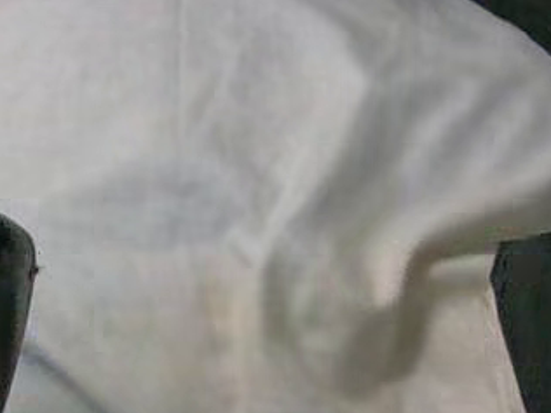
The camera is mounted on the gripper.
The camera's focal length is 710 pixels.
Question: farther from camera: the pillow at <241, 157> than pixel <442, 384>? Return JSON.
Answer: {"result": true}

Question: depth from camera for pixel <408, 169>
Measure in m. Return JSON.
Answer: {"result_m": 0.212}

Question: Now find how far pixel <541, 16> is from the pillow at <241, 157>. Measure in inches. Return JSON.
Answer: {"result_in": 8.4}

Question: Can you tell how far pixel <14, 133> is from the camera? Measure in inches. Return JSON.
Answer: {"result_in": 9.3}

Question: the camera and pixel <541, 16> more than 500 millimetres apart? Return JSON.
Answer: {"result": false}

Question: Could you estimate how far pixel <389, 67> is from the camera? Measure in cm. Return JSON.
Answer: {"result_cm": 24.5}

